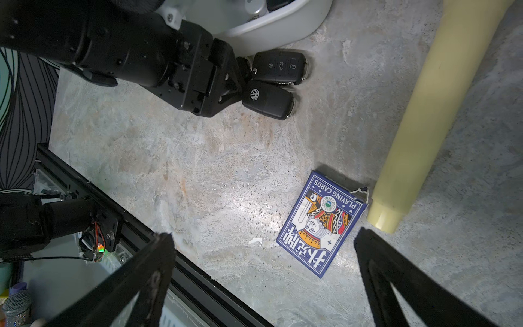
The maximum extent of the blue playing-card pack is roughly 9 cm.
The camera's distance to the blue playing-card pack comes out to 19 cm.
